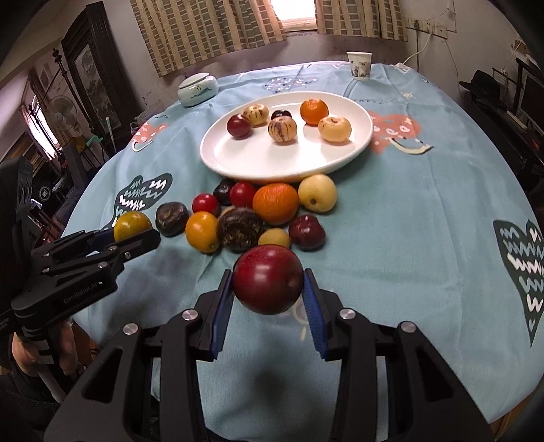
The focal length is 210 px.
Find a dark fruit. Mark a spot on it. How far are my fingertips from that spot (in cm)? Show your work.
Where the fingertips would meet: pixel (271, 279), depth ≈ 12.9 cm
Dark fruit: pixel (267, 278), depth ≈ 10.1 cm
Forward = object depth - fingertip depth = 10.1 - 12.9 = -2.8 cm
Right of the fingertips ≈ -0.2 cm
Down from the fingertips ≈ -0.8 cm
Straight-line distance = sqrt(forward^2 + right^2 + down^2) = sqrt((-2.8)^2 + (-0.2)^2 + (-0.8)^2) = 2.9 cm
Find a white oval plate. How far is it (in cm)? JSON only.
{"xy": [255, 158], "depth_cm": 28.1}
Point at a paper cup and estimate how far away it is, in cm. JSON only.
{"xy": [359, 60], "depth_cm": 39.2}
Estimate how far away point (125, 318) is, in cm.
17.1
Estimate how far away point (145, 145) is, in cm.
45.4
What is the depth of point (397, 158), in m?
0.232
